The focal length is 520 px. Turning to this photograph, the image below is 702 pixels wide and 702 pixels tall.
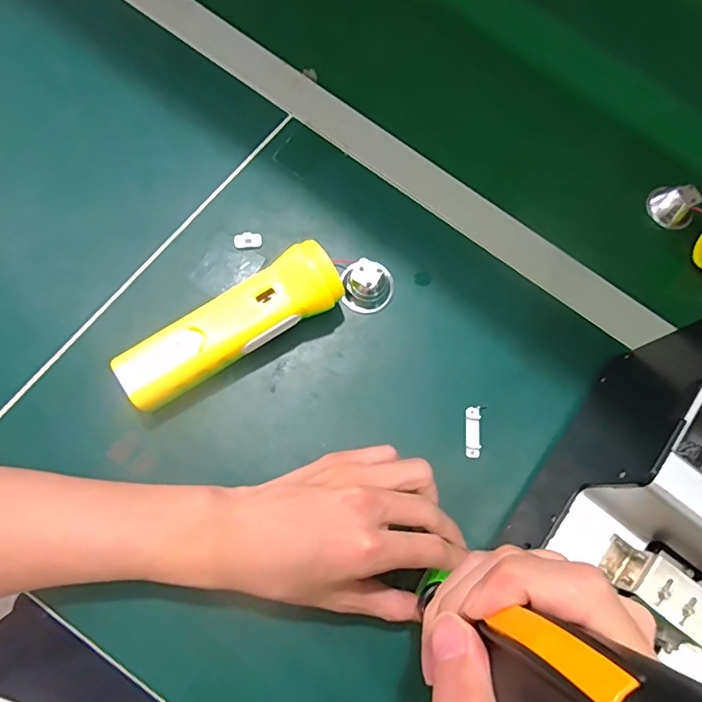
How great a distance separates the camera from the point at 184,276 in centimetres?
40.7

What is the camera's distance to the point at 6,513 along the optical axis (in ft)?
0.986

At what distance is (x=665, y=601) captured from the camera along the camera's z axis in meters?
0.272

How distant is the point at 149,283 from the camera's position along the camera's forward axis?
0.405 metres

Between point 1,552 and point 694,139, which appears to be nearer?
point 1,552

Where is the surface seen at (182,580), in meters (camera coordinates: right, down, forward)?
(-0.097, 0.132, 0.304)

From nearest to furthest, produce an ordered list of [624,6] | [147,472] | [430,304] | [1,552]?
[1,552] → [147,472] → [430,304] → [624,6]

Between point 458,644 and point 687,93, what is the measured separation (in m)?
1.131

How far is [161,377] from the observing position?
1.154 feet

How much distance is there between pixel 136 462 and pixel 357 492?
0.163m

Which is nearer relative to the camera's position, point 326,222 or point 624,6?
point 326,222

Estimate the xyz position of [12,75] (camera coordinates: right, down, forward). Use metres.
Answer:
(-0.311, -0.253, 0.489)

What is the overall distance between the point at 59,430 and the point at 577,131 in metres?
1.156

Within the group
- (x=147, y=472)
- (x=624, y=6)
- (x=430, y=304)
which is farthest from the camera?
(x=624, y=6)

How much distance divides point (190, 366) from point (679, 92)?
3.499ft

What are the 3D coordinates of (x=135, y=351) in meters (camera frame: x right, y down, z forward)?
(-0.145, 0.000, 0.356)

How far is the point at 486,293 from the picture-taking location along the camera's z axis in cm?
41.5

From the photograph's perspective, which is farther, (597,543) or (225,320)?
(225,320)

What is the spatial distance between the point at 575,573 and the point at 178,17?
58.4 cm

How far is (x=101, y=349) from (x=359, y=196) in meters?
0.236

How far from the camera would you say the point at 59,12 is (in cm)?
49.7

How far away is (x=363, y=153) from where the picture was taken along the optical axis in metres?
0.458

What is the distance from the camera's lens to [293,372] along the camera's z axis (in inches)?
15.54
